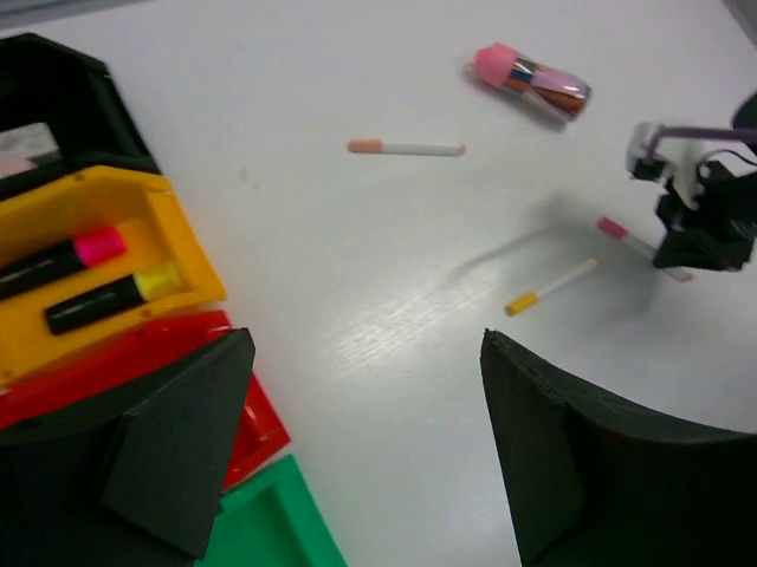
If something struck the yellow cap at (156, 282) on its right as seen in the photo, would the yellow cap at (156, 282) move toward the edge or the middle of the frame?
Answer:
the edge
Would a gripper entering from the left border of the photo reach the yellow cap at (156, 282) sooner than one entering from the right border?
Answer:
yes
